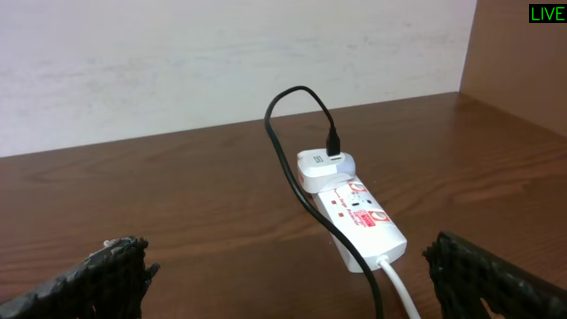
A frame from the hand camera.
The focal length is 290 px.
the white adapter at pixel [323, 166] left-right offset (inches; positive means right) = +2
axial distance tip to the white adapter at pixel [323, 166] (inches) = 9
